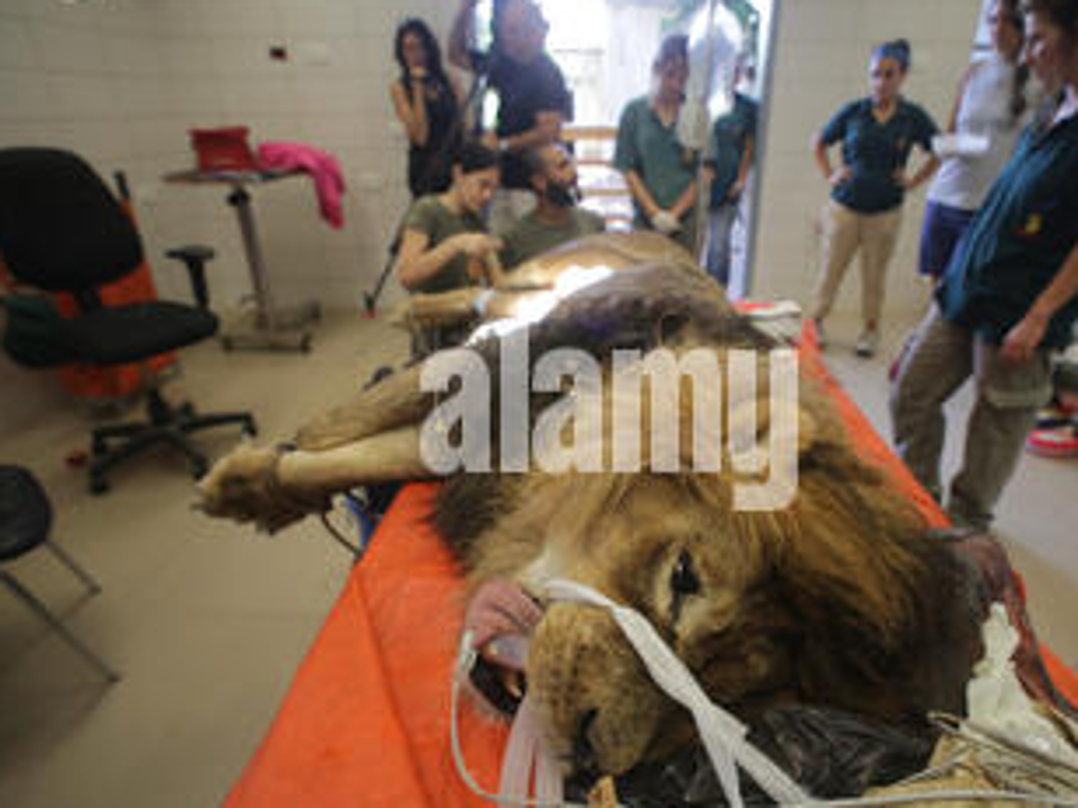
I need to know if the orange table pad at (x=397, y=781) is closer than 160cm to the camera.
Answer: Yes
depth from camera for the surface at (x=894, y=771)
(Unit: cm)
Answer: Somewhere near 66.2cm.
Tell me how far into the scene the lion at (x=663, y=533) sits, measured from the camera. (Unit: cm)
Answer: Depth: 70.4cm.
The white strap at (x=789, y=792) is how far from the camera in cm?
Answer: Maybe 63.0cm.
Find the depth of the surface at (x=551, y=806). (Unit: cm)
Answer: The surface at (x=551, y=806) sits about 64.8cm away.
